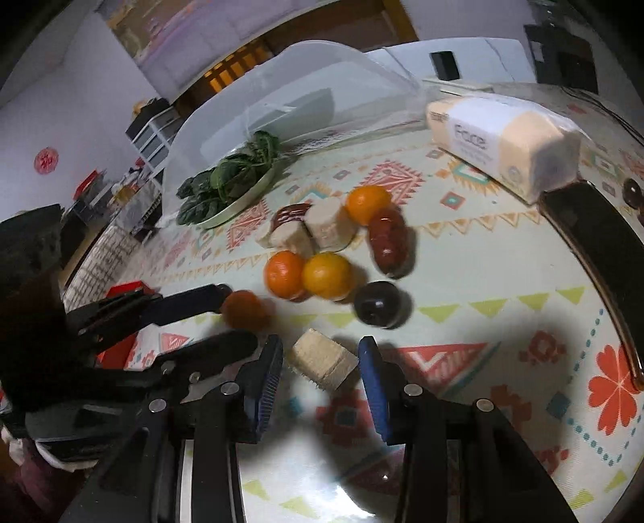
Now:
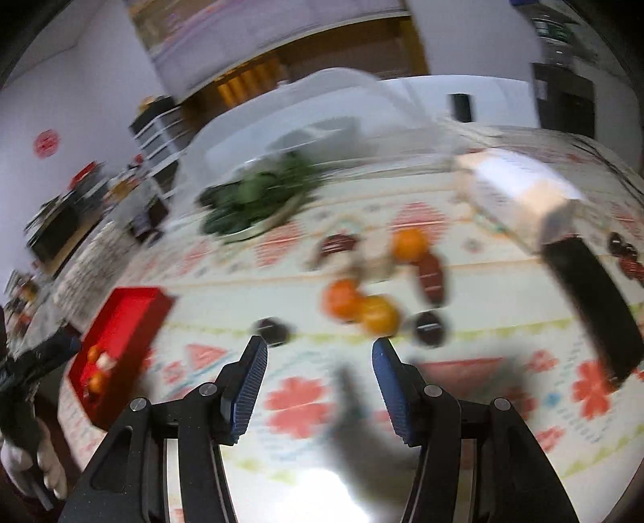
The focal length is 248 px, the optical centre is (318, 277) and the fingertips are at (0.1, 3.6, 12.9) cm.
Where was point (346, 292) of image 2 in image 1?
[283, 264]
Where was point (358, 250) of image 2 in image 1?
[308, 218]
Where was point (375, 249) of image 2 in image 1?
[327, 214]
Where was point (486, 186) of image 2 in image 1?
[461, 129]
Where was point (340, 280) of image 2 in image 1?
[279, 251]
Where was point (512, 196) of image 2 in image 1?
[492, 135]
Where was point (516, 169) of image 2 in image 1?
[497, 106]
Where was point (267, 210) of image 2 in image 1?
[236, 192]
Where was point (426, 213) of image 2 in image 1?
[398, 172]
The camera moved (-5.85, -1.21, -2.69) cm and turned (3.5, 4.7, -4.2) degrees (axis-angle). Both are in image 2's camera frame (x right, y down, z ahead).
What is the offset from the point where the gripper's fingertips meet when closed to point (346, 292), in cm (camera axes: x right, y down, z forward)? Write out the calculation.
In image 1: (283, 264)
Lens distortion: small
Corrected for the turn = (283, 264) rotated by (-3.5, -4.7, 4.2) degrees = (263, 276)
Disparity in x = 263 - 346 = -83 px
Pixels from centre = 263 - 318 = -55 px
Depth = (focal length × move right - pixels from centre × move ahead) / disparity = (248 × (-5.85) - (-55) × (-2.69)) / (-83) = (-1450.8 - 147.95) / (-83) = -1598.75 / (-83) = 19.3 cm
Right of the camera = (x - centre x) × depth / focal length = (346 - 318) × 19.3 / 248 = 2.2 cm
Down from the camera = (y - centre y) × depth / focal length = (292 - 277) × 19.3 / 248 = 1.2 cm
Offset = (right, down, depth) - fingertips = (2.2, 1.2, 19.3) - (0.1, 3.6, 12.9) = (2.1, -2.4, 6.4) cm
Would closing now pinch that exact spot? no
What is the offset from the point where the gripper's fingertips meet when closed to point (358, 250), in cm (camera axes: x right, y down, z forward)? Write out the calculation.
In image 1: (308, 218)
Lens distortion: small
Corrected for the turn = (308, 218) rotated by (-3.5, -4.7, 4.2) degrees = (292, 232)
Disparity in x = 292 - 358 = -66 px
Pixels from centre = 292 - 318 = -26 px
Depth = (focal length × move right - pixels from centre × move ahead) / disparity = (248 × (-5.85) - (-26) × (-2.69)) / (-66) = (-1450.8 - 69.94) / (-66) = -1520.74 / (-66) = 23.0 cm
Right of the camera = (x - centre x) × depth / focal length = (358 - 318) × 23.0 / 248 = 3.7 cm
Down from the camera = (y - centre y) × depth / focal length = (250 - 277) × 23.0 / 248 = -2.5 cm
Offset = (right, down, depth) - fingertips = (3.7, -2.5, 23.0) - (0.1, 3.6, 12.9) = (3.6, -6.1, 10.1) cm
Would closing now pinch that exact spot? no
